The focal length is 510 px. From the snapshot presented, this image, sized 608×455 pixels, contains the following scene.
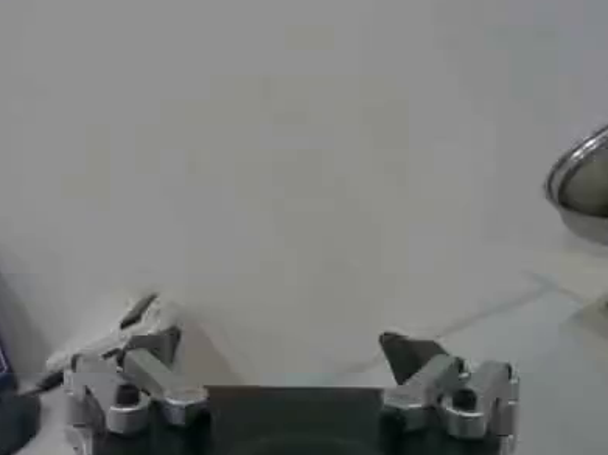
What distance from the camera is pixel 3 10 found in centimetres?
63.6

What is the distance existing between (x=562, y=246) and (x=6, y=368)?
0.701 metres

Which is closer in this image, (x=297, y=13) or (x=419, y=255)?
(x=297, y=13)

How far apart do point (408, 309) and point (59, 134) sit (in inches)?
21.27

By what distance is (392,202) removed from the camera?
2.262ft

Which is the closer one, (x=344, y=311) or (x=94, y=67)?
(x=94, y=67)

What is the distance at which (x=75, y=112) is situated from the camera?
66.9cm

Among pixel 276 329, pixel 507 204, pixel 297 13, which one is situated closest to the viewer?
pixel 297 13

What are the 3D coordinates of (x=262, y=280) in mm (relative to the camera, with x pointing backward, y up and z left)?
(-725, -74, 61)

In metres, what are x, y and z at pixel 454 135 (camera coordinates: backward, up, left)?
(-0.664, 0.116, -0.188)

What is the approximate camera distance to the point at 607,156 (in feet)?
1.540

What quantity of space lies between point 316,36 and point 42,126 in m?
0.392

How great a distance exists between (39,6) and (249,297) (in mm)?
484

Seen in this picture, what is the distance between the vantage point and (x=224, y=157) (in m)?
0.680

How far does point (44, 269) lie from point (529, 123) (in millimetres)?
693

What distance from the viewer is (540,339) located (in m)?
0.626

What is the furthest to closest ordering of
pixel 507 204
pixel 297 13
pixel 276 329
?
pixel 276 329, pixel 507 204, pixel 297 13

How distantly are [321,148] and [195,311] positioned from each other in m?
0.297

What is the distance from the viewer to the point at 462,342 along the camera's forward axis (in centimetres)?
69.1

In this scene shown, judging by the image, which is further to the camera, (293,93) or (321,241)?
(321,241)

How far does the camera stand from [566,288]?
33.4 cm

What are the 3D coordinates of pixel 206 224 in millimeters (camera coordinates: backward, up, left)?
(-706, 5, 138)

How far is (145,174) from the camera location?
0.689 metres
